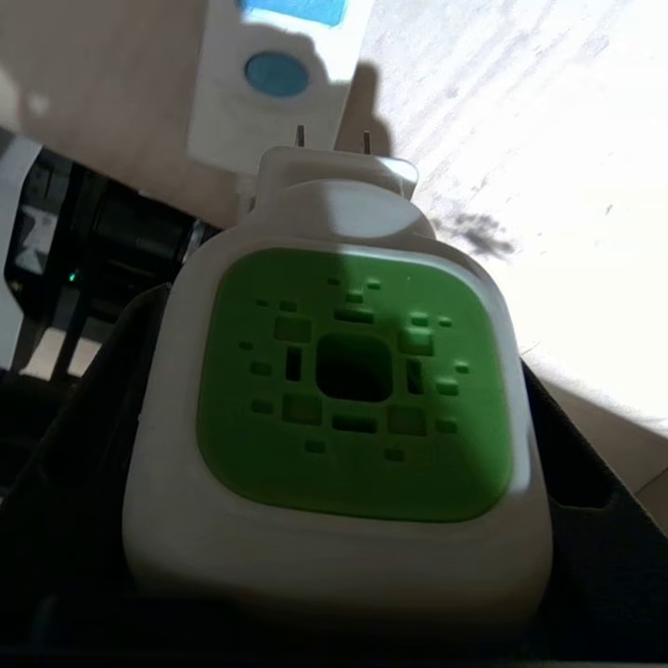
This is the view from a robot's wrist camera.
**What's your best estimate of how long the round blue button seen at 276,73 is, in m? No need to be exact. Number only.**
0.02

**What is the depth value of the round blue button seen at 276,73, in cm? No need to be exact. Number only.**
22

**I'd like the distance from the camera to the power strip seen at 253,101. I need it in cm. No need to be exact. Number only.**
22

